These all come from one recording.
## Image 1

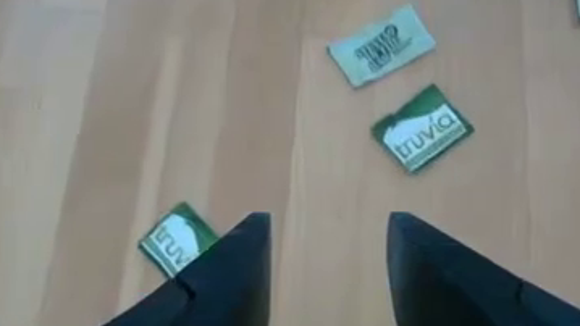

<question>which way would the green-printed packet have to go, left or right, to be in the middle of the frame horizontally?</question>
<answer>left</answer>
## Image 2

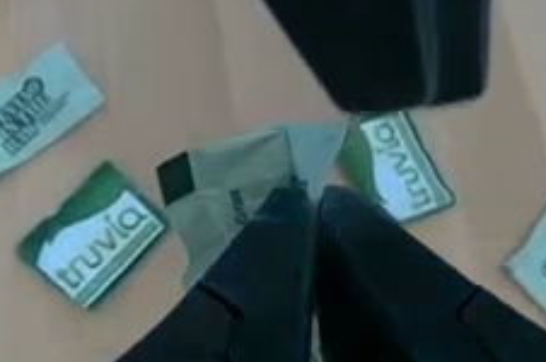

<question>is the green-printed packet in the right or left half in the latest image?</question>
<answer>left</answer>
